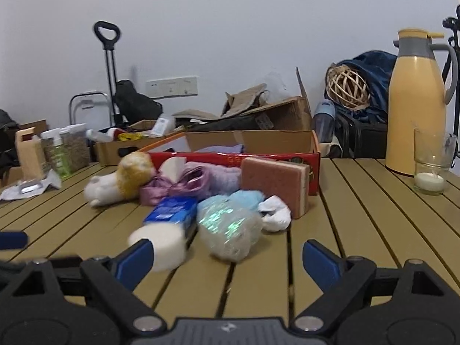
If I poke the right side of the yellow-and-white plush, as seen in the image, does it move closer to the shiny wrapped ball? no
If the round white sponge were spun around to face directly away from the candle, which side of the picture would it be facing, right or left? left
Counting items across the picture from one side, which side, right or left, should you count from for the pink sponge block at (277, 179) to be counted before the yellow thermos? left
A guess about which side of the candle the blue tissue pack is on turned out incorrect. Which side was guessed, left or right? right
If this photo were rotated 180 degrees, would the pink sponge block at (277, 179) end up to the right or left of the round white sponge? left
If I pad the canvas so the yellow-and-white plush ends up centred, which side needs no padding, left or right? right
